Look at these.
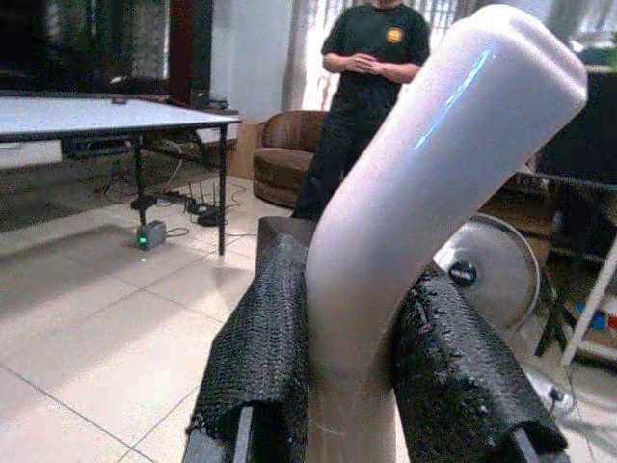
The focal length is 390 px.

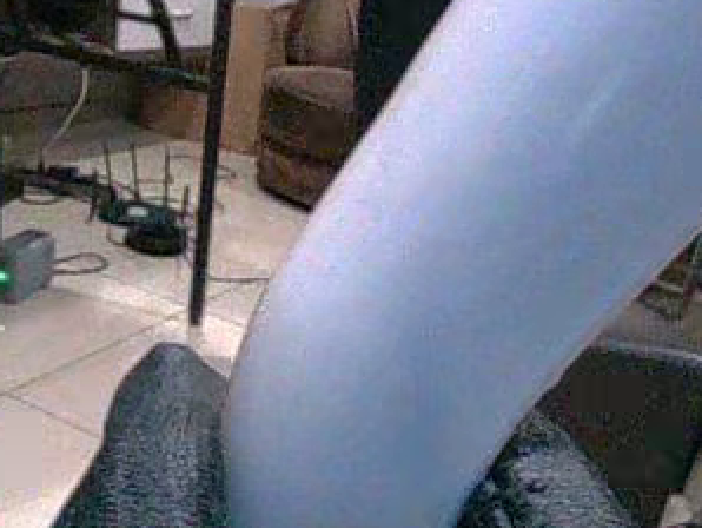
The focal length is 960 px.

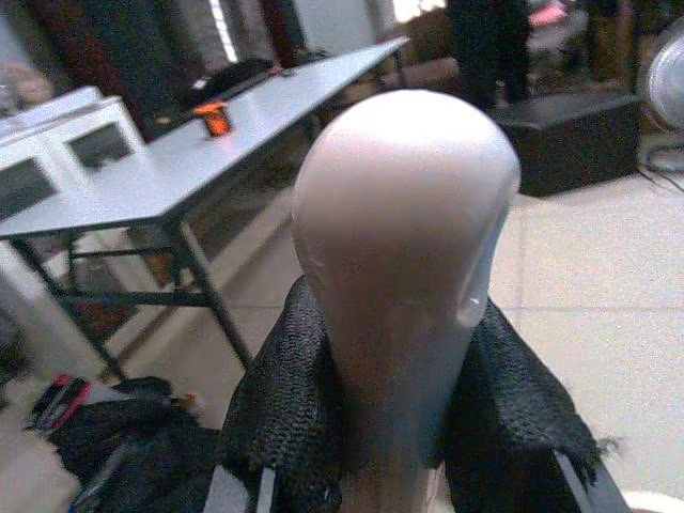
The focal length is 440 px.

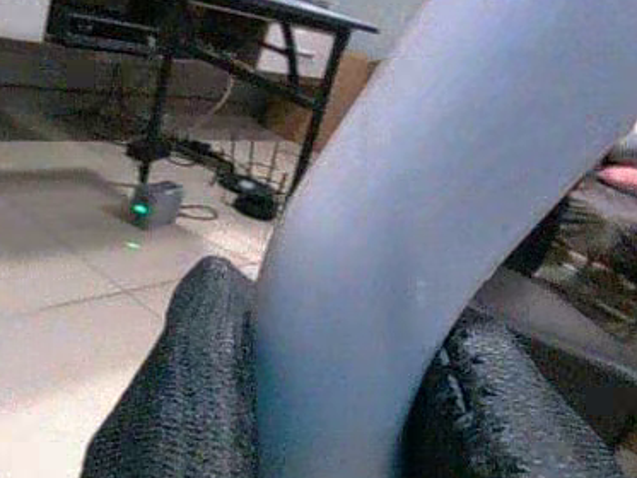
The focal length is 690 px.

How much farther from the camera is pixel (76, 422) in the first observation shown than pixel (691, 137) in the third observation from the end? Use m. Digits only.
0.853
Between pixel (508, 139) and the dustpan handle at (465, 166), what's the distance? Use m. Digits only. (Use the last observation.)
0.005
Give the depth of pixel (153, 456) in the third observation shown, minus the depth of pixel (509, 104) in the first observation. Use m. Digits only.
0.773
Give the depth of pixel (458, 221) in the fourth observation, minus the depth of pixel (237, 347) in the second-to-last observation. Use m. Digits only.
-0.811
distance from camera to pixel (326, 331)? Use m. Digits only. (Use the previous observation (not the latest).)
0.063
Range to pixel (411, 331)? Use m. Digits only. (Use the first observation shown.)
0.067
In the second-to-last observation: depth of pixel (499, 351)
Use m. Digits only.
0.066
